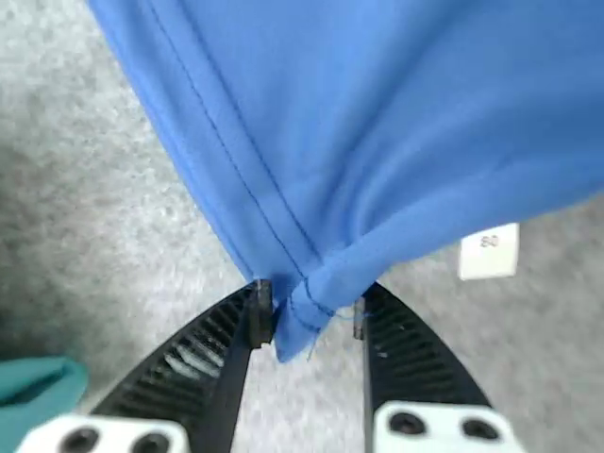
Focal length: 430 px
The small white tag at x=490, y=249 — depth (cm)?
13.1

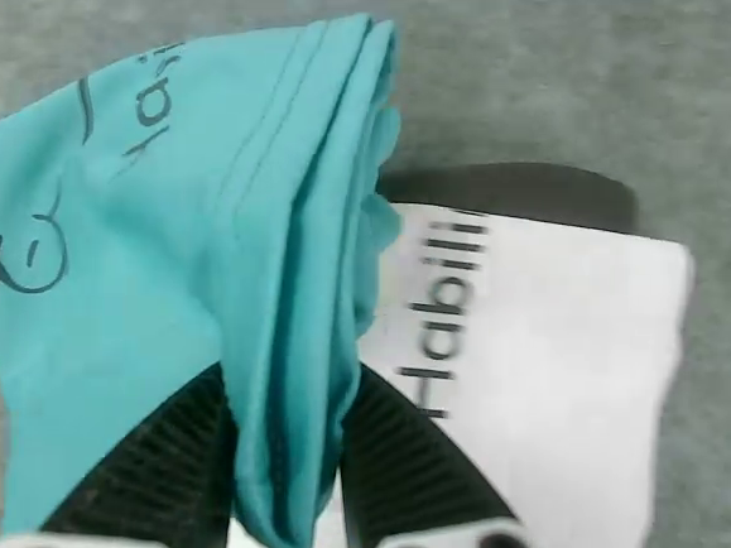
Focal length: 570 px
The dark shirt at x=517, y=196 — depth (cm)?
23.7

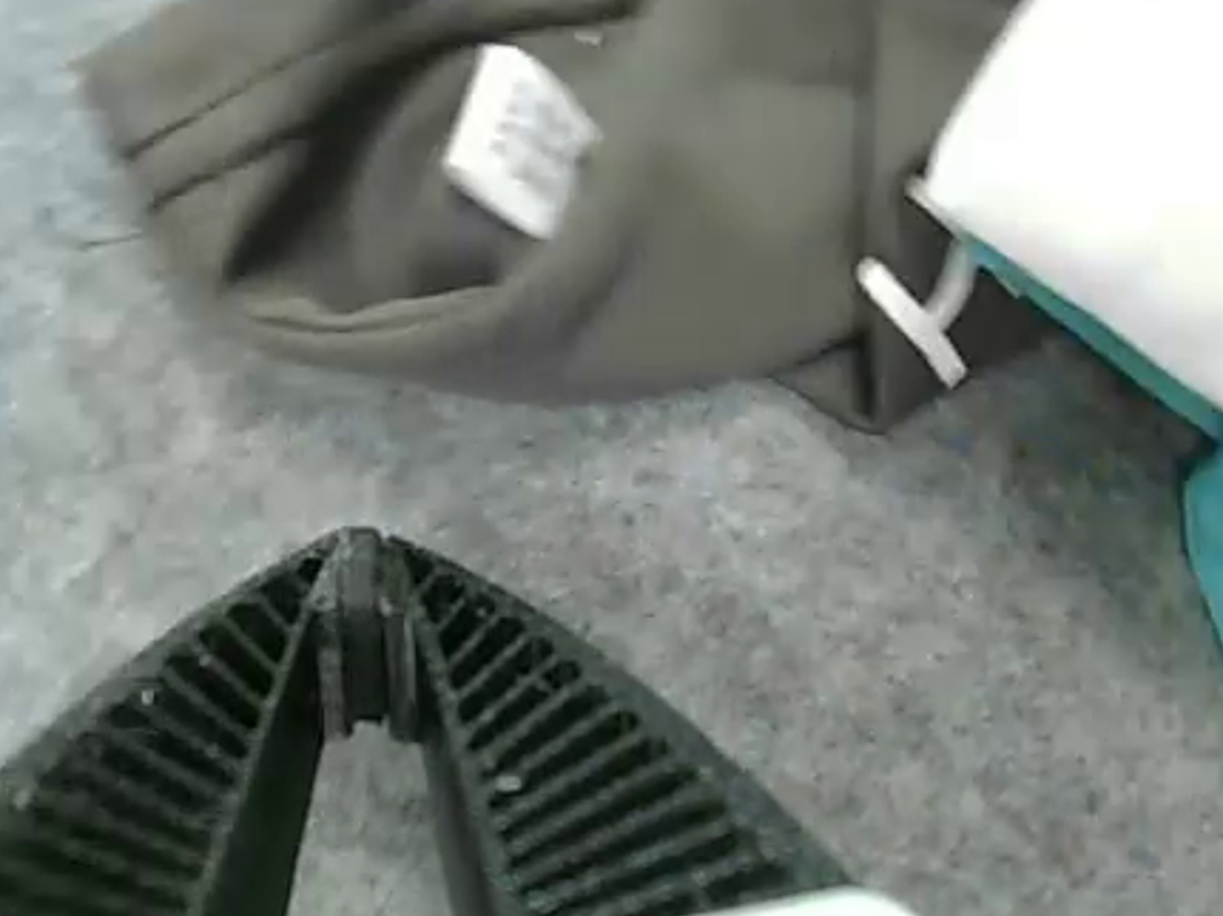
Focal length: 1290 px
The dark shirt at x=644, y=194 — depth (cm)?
13.1

